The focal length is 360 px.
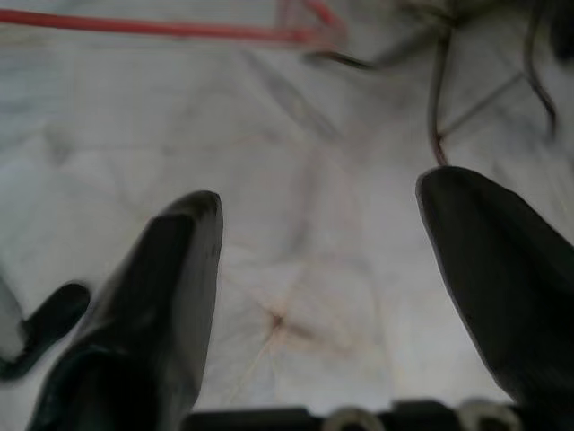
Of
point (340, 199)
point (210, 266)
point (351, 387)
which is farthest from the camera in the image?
point (340, 199)

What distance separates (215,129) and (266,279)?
1.267ft

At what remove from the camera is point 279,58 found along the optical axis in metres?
1.009

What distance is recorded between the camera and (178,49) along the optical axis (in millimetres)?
963

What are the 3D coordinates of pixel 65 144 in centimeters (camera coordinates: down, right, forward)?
(-15.4, -51.2, 82.7)

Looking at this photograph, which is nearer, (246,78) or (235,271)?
(235,271)

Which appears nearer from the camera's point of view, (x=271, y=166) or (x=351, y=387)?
(x=351, y=387)

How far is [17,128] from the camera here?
826 mm

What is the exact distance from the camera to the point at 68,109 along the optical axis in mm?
856

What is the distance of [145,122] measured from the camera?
0.864 m

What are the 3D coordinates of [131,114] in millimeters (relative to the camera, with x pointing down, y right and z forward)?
(-232, -377, 869)

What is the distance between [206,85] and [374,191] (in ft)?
1.646

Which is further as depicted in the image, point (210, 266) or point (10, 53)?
point (10, 53)

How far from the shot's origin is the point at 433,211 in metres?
0.092

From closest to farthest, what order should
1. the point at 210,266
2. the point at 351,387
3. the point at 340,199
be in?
the point at 210,266 < the point at 351,387 < the point at 340,199

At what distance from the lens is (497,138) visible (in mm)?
1011

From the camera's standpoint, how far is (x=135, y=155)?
833 mm

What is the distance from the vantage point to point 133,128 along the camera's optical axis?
2.807ft

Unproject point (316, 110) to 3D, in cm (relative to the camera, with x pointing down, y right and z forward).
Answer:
(-26.3, 7.3, 95.1)

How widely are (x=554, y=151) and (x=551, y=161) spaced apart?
1.74 inches

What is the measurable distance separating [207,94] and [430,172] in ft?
2.931

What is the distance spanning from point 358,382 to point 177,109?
0.732 meters

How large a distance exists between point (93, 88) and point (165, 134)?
0.220 meters
